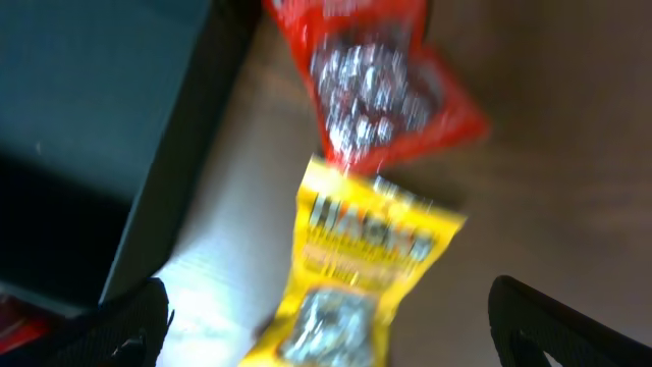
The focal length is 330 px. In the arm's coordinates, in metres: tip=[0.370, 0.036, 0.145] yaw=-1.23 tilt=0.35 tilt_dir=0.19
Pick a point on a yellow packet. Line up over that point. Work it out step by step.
Yellow packet: pixel (372, 236)
Spot straight below the gripper: (313, 216)
Error right in the picture ≈ 0.040 m
Error up in the picture ≈ -0.012 m
Picture right, in the arm's axes = (cos(yaw), sin(yaw)) = (cos(-1.23), sin(-1.23)) = (0.334, -0.942)
Picture up, in the arm's axes = (-sin(yaw), cos(yaw)) = (0.942, 0.334)
Move = error right * picture right + error up * picture up = 0.040 * (0.334, -0.942) + (-0.012) * (0.942, 0.334) = (0.002, -0.042) m
Goal = tip + move = (0.370, 0.036) + (0.002, -0.042) = (0.372, -0.006) m
Length of the move = sqrt(0.002^2 + (-0.042)^2) = 0.042 m
Already lined up (within 0.02 m)? 0.042 >= 0.02, so no
